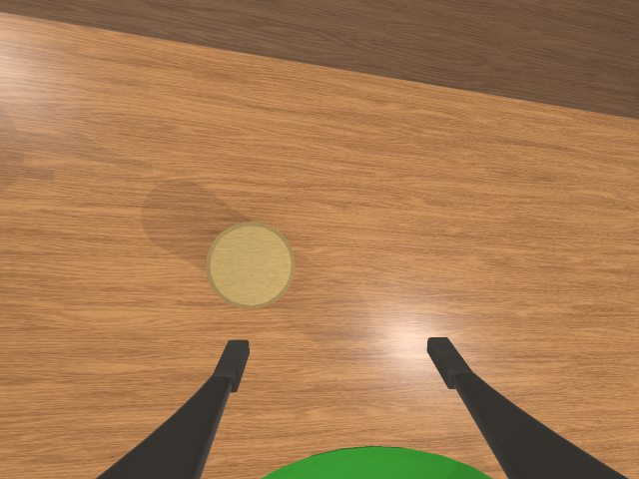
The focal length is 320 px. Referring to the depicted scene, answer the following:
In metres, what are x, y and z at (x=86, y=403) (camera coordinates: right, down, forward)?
(-0.246, 0.174, 0.340)

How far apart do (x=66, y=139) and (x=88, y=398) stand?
0.276 meters

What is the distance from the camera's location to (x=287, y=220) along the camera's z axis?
38.5cm

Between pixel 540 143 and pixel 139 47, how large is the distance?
52.9 centimetres

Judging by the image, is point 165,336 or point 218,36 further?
point 218,36

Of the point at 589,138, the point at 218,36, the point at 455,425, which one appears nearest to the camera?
the point at 455,425

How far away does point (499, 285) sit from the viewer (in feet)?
1.441

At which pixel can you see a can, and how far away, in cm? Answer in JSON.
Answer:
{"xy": [250, 264], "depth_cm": 26.8}

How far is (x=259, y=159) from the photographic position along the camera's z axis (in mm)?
380

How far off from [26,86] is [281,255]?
33.0 cm

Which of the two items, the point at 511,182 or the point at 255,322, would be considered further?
the point at 511,182

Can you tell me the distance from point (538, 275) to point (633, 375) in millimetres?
223

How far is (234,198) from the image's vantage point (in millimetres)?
374

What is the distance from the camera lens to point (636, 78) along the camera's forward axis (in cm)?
140.6

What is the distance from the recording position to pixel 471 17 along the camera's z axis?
4.115 feet

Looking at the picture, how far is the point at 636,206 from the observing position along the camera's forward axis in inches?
19.19

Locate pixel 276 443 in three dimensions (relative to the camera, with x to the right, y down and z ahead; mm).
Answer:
(-51, 239, 377)

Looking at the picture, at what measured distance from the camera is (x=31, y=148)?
0.336 meters
